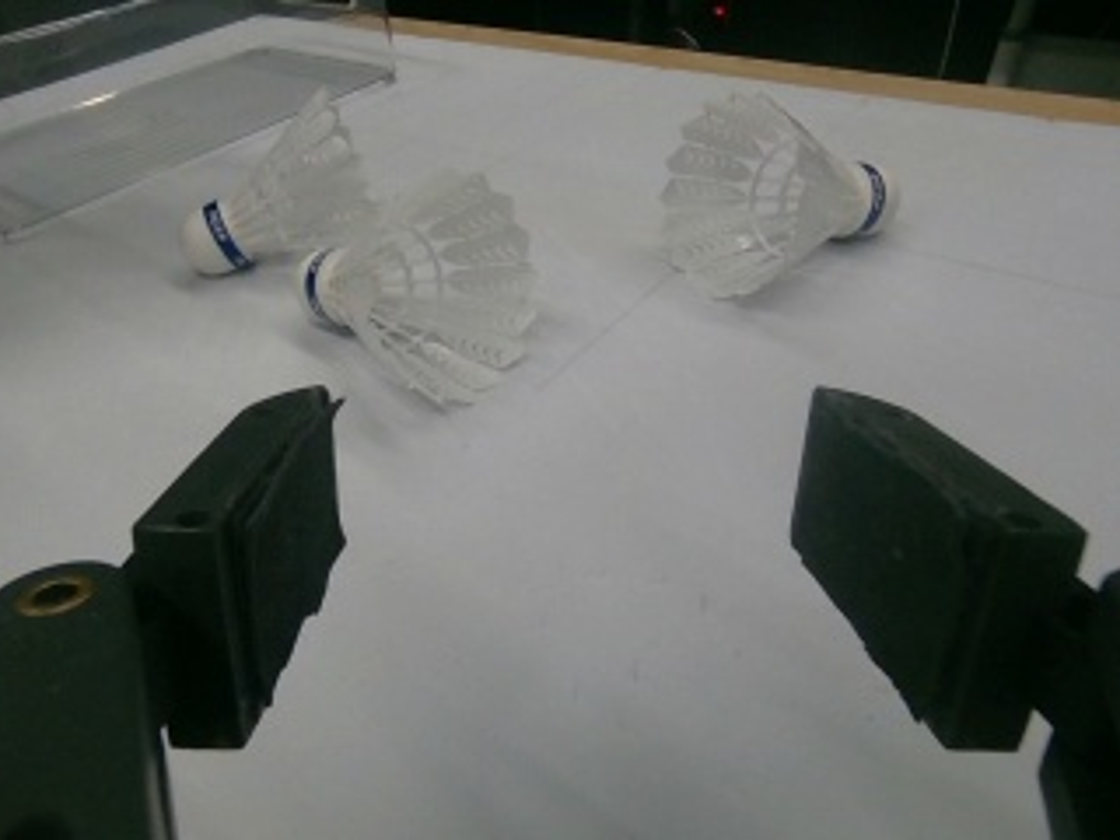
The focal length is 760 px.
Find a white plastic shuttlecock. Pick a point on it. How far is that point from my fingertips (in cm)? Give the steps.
Where the fingertips would meet: at (565, 464), depth ≈ 11.2 cm
White plastic shuttlecock: at (768, 197), depth ≈ 24.7 cm
Ahead = object depth − fingertip depth = 24.7 − 11.2 = 13.5 cm
Right of the fingertips ≈ 7.7 cm
Down from the fingertips ≈ -7.9 cm
Total distance = √(ahead² + right² + down²) = √(13.5² + 7.7² + (-7.9)²) = 17.4 cm
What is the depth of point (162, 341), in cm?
26.3
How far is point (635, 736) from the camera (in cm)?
14.1
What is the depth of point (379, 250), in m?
0.202
